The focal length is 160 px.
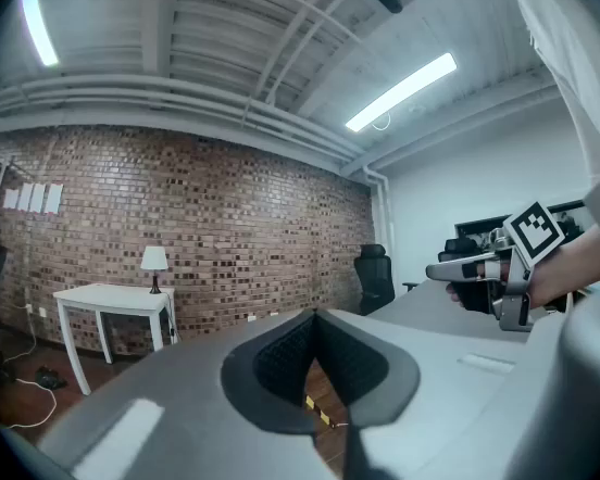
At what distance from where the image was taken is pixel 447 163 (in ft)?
5.53

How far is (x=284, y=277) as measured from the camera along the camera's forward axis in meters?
1.89

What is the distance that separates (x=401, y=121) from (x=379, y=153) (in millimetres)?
692

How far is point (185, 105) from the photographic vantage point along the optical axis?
118.8cm

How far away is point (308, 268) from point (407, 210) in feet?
5.93

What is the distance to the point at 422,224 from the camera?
2.06m

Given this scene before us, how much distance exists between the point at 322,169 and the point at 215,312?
2332 mm

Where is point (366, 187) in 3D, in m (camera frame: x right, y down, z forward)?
(1.304, -1.029, 2.943)

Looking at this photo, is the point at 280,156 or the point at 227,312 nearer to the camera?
the point at 227,312

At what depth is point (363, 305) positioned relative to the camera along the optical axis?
66.26 inches

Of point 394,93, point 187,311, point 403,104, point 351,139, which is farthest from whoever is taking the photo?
point 351,139

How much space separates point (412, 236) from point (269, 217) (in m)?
2.12

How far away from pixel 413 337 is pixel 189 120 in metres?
2.36

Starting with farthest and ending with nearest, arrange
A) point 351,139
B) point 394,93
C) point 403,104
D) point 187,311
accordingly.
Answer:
point 351,139
point 403,104
point 187,311
point 394,93

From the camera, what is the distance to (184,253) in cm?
138.8

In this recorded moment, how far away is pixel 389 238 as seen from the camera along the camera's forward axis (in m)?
2.41

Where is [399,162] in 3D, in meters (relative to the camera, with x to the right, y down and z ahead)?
(1.700, -1.328, 2.337)

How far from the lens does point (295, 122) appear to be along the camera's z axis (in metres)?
1.59

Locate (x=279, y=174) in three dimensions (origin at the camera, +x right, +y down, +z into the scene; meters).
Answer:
(-0.265, -0.838, 1.990)

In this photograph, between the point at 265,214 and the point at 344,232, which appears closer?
the point at 265,214

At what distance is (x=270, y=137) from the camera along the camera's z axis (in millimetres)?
1949

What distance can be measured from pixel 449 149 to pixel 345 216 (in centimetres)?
194.1
